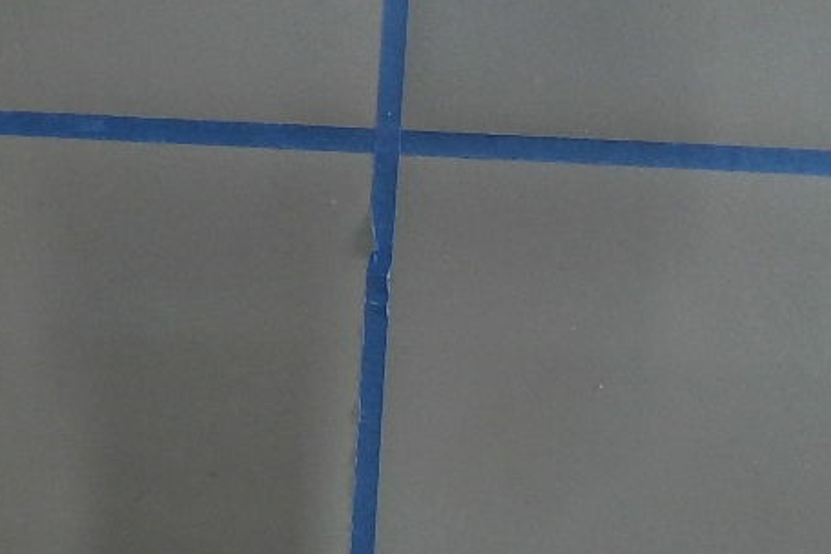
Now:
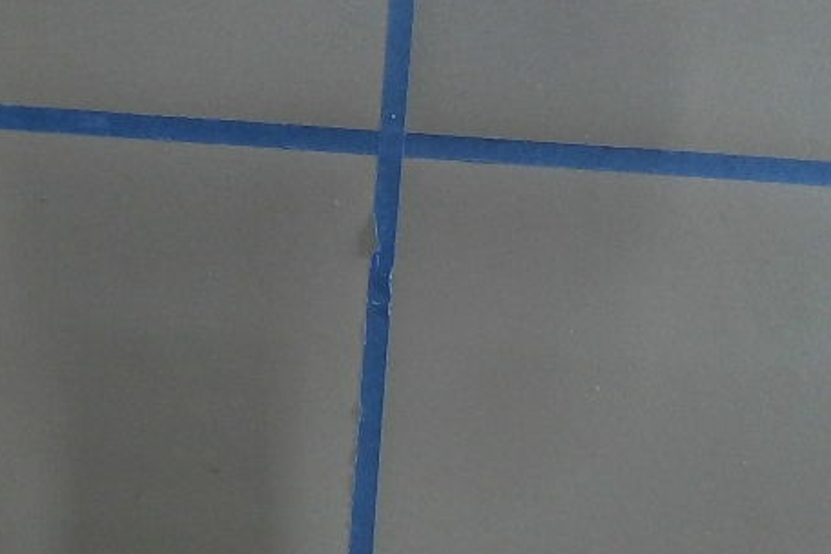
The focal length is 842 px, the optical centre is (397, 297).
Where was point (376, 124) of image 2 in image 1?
[372, 122]
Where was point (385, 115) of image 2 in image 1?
[381, 113]
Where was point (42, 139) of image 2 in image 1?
[40, 143]
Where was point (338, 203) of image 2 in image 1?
[334, 202]
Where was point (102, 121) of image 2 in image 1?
[99, 124]
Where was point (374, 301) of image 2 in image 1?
[372, 301]
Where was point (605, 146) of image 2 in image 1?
[606, 140]
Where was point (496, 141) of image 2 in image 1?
[494, 136]
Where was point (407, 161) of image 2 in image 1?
[404, 159]
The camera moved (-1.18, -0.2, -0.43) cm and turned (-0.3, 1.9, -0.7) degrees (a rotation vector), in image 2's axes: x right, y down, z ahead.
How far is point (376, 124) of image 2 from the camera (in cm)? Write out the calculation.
In image 1: (372, 122)
Lens distortion: small
With the camera's turn undone = (372, 122) rotated by (0.3, -1.9, 0.7) degrees = (346, 117)
Parallax in x = 346 - 376 = -30 px
Pixels from centre = 346 - 397 = -51 px
Depth = (focal length * move right - pixels from centre * move ahead) / parallax = (842 * (-1.18) - (-51) * (-0.43)) / (-30) = (-993.56 - 21.93) / (-30) = -1015.49 / (-30) = 33.8 cm
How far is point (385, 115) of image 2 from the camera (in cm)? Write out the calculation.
In image 1: (381, 113)
Lens distortion: small
With the camera's turn undone = (381, 113) rotated by (0.3, -1.9, 0.7) degrees = (355, 108)
Parallax in x = 355 - 385 = -30 px
Pixels from centre = 355 - 397 = -42 px
Depth = (focal length * move right - pixels from centre * move ahead) / parallax = (842 * (-1.18) - (-42) * (-0.43)) / (-30) = (-993.56 - 18.06) / (-30) = -1011.62 / (-30) = 33.7 cm
